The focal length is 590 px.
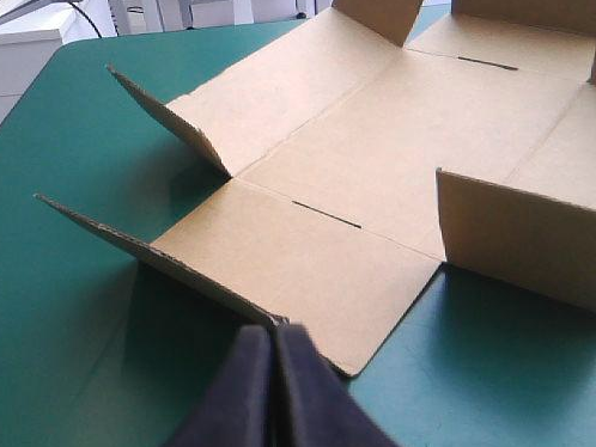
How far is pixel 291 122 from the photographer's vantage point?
0.486 metres

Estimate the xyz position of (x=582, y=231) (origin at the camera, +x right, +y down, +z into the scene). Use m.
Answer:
(0.129, 0.003, 0.280)

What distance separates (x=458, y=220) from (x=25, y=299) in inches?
10.38

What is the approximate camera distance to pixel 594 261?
11.39 inches

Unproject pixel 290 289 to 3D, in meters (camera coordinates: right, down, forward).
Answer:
(-0.005, 0.039, 0.347)

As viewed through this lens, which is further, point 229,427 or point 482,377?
point 482,377

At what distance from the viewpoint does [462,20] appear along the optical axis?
2.006ft

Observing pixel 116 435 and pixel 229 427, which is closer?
pixel 229 427

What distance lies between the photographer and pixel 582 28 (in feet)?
1.809

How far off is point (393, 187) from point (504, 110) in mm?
129

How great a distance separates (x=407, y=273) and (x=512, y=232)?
0.067m

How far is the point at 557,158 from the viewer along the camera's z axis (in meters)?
0.417

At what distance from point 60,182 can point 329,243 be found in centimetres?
23.2

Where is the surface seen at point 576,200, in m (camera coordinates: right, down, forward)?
(0.174, -0.015, 0.385)

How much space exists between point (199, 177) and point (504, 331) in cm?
24.3

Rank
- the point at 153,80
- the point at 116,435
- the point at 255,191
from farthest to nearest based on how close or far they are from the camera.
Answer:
the point at 153,80 → the point at 255,191 → the point at 116,435

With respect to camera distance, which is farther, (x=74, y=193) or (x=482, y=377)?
(x=74, y=193)

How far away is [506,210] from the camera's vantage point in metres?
0.295

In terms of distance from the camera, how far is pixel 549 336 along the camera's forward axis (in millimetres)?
307

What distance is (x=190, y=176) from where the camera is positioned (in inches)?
17.70

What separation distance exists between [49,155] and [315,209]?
0.248 m

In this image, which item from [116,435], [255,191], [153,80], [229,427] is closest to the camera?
[229,427]

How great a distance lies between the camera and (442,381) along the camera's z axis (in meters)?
0.292
